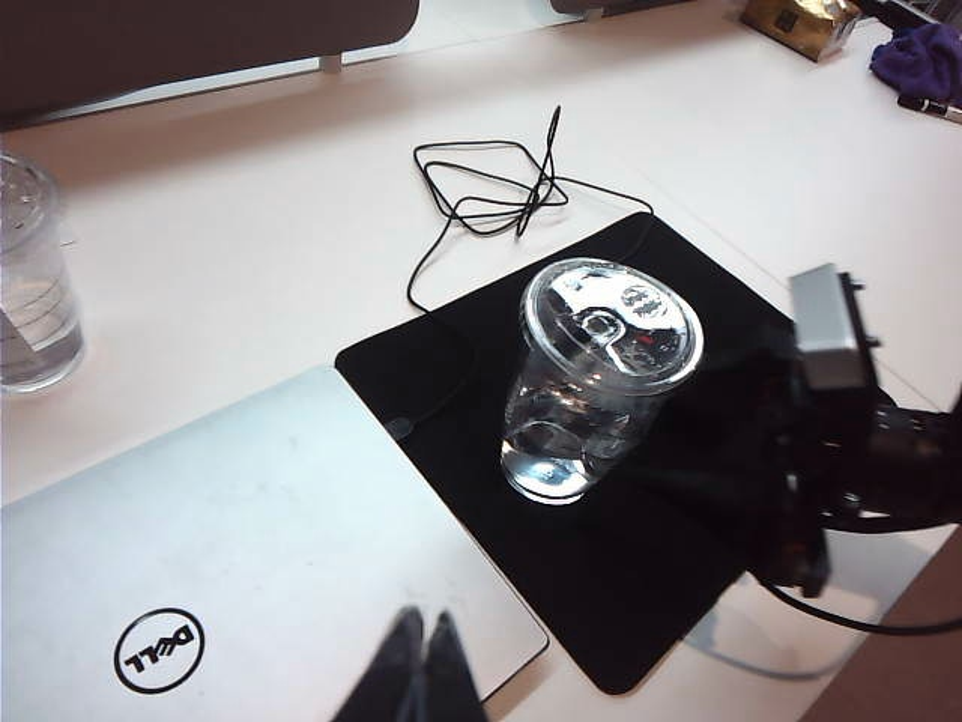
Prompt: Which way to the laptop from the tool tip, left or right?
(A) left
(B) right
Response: A

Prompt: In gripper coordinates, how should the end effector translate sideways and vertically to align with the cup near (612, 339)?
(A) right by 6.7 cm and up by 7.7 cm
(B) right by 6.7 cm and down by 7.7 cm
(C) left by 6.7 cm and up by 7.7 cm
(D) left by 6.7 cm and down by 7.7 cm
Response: B

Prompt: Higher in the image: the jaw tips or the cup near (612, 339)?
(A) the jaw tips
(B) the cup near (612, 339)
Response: B

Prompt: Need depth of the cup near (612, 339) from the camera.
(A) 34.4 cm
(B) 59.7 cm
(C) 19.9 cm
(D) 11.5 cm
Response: A

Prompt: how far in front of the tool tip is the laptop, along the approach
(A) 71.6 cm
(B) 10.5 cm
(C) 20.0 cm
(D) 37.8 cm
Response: C

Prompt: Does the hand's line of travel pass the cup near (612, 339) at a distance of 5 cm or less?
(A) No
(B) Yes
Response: A

